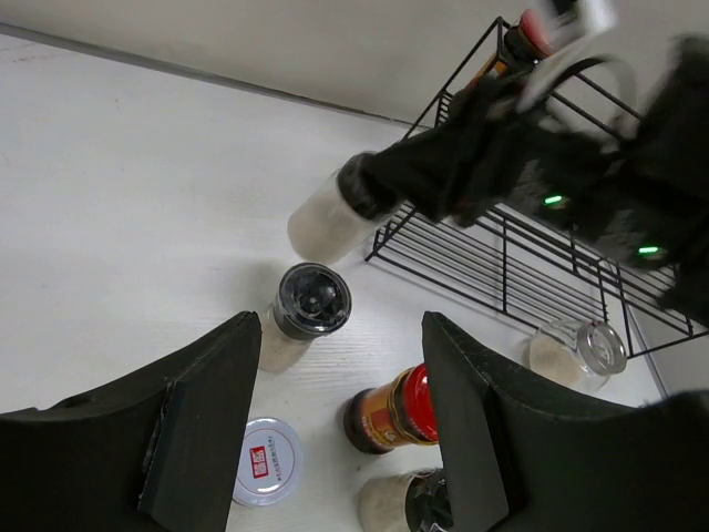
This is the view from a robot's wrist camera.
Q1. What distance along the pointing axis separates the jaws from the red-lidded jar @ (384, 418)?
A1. 54 mm ahead.

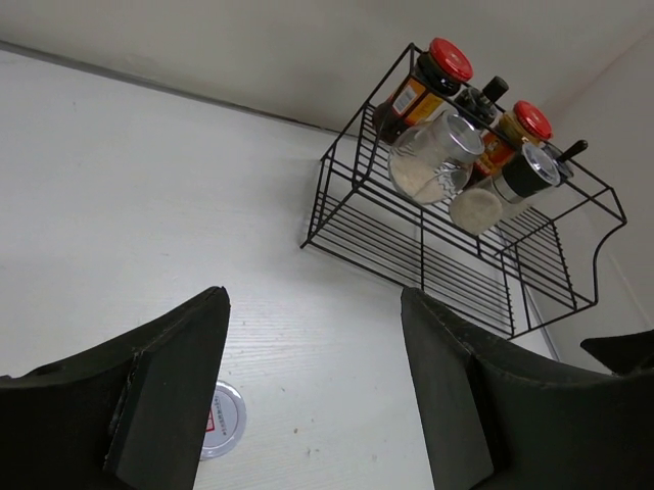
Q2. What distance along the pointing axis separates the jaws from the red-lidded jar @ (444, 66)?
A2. 381 mm ahead.

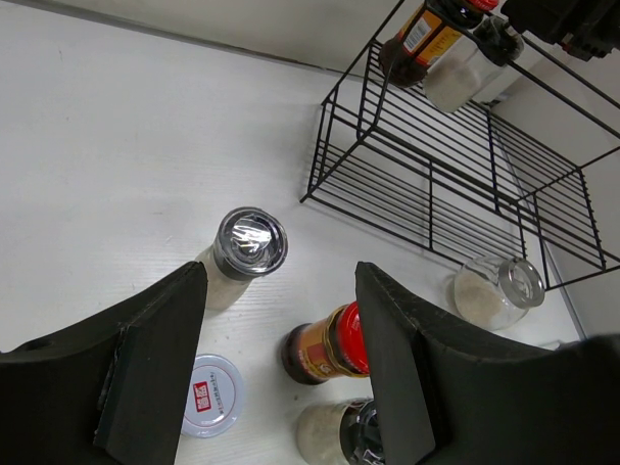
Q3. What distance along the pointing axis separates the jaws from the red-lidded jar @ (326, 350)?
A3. 54 mm ahead.

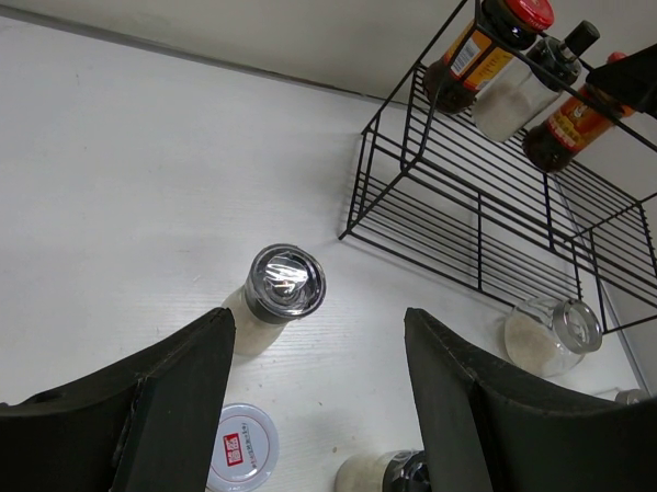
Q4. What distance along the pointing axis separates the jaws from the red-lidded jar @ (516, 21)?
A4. 349 mm ahead.

